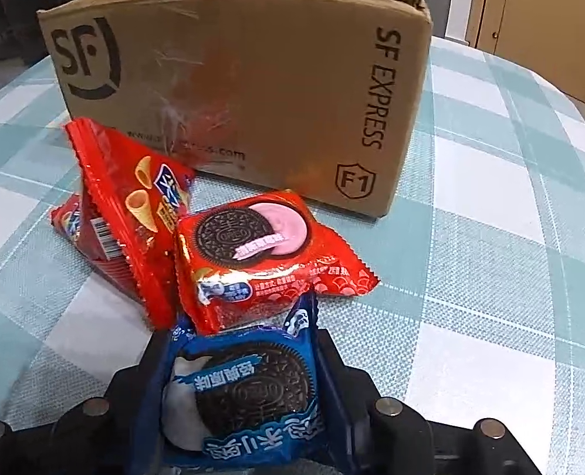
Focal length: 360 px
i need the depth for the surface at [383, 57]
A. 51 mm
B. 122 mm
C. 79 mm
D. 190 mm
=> B
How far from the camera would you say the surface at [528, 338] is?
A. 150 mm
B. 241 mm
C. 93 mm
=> A
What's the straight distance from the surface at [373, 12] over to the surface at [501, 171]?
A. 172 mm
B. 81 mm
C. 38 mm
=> A
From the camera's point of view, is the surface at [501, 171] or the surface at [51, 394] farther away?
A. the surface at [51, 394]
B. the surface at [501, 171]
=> B
